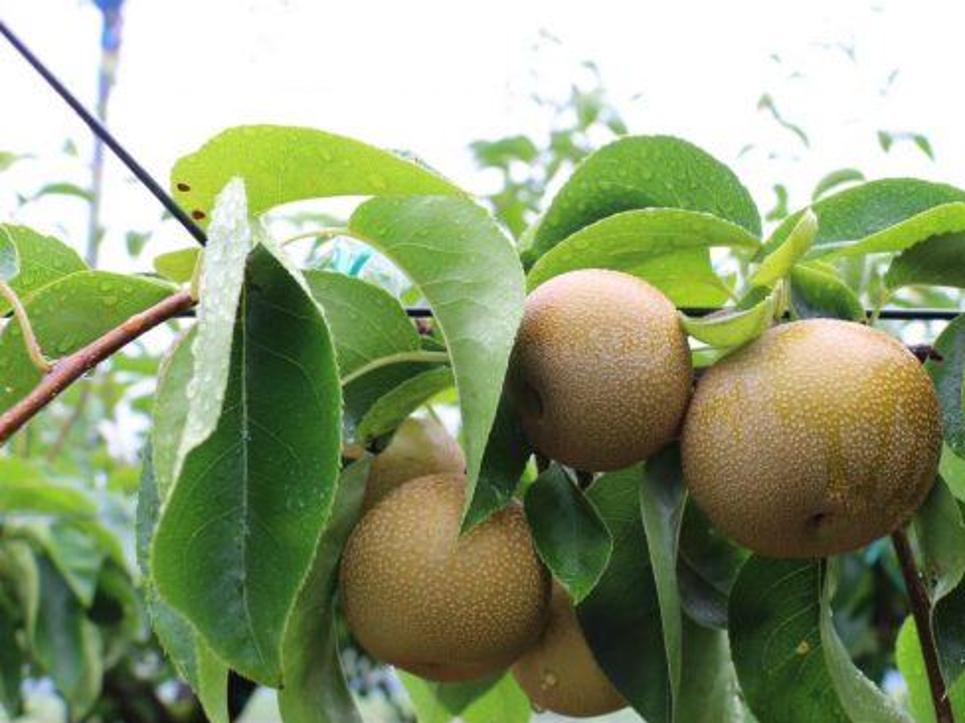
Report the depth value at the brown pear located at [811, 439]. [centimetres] 65.2cm
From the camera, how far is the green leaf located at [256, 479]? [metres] 0.616m
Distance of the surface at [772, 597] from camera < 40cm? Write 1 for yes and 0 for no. 0
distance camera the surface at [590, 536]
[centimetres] 68.5cm
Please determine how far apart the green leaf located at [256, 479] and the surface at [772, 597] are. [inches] 9.2in
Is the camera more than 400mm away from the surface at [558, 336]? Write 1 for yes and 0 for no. 1
